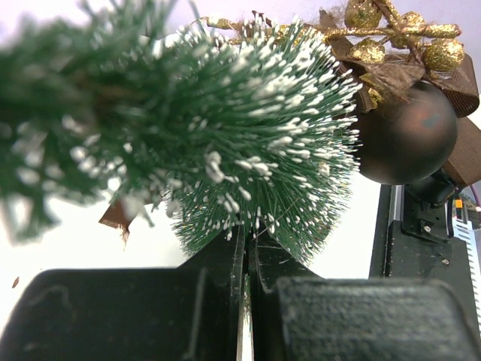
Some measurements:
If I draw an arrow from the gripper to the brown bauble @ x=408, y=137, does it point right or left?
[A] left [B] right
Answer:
B
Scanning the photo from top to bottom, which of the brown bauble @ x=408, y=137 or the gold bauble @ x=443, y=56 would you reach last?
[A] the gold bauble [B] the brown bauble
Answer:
B
